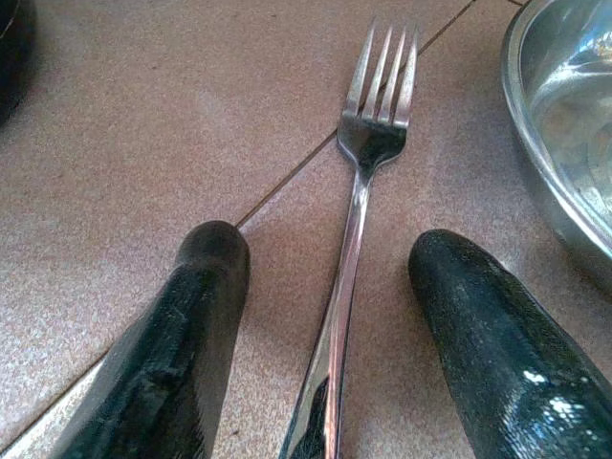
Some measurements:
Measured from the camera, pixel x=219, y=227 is 10.4 cm away.
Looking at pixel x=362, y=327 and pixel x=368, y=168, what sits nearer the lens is pixel x=362, y=327.
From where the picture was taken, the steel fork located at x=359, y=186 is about 12.0 cm away.
